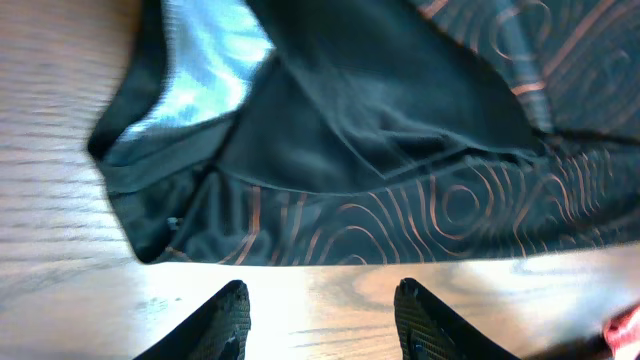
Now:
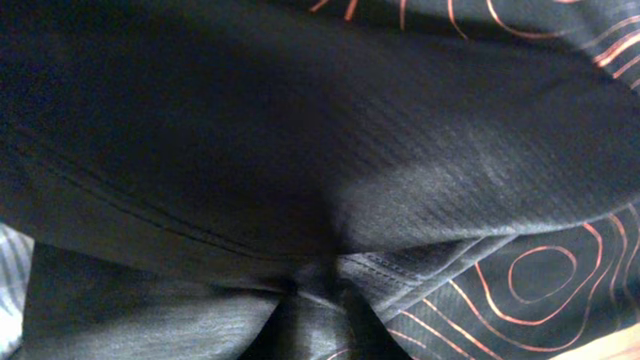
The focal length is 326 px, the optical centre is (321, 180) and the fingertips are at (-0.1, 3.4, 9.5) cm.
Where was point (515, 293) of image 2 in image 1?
[446, 212]
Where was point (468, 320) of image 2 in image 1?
[419, 219]
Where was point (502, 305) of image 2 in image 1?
[438, 217]
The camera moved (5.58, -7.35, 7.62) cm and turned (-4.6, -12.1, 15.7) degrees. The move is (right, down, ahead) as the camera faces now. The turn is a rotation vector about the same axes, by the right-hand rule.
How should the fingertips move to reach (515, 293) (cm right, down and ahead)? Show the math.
In image 1: (446, 212)
Lens distortion: small
Without the rotation = (446, 212) rotated by (4.6, 12.1, -15.7) degrees = (533, 139)
Disparity in y = 139 − 293 = -154 px
Pixels from centre = 139 − 180 = -41 px
Depth = (focal length × move down − pixels from centre × move ahead) ÷ disparity = (326 × (-7.35) − (-41) × 7.62) ÷ (-154) = (-2396.1 − (-312.42)) ÷ (-154) = -2083.68 ÷ (-154) = 13.5 cm
Right of the camera = (x − centre x) × depth ÷ focal length = (515 − 321) × 13.5 ÷ 326 = 8.0 cm
Down from the camera = (y − centre y) × depth ÷ focal length = (293 − 180) × 13.5 ÷ 326 = 4.7 cm
From the fingertips = (right, down, depth) − fingertips = (8.0, 4.7, 13.5) − (-0.1, 3.4, 9.5) = (8.1, 1.3, 4.0) cm
Is that point where the fingertips would close? no
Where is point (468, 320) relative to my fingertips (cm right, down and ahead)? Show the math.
In image 1: (419, 219)
Lens distortion: small
Without the rotation = (419, 219) rotated by (4.6, 12.1, -15.7) degrees = (503, 155)
Disparity in y = 155 − 320 = -165 px
Pixels from centre = 155 − 180 = -25 px
Depth = (focal length × move down − pixels from centre × move ahead) ÷ disparity = (326 × (-7.35) − (-25) × 7.62) ÷ (-165) = (-2396.1 − (-190.5)) ÷ (-165) = -2205.6 ÷ (-165) = 13.4 cm
Right of the camera = (x − centre x) × depth ÷ focal length = (468 − 321) × 13.4 ÷ 326 = 6.0 cm
Down from the camera = (y − centre y) × depth ÷ focal length = (320 − 180) × 13.4 ÷ 326 = 5.8 cm
From the fingertips = (right, down, depth) − fingertips = (6.0, 5.8, 13.4) − (-0.1, 3.4, 9.5) = (6.1, 2.4, 3.9) cm
Is that point where the fingertips would close? no
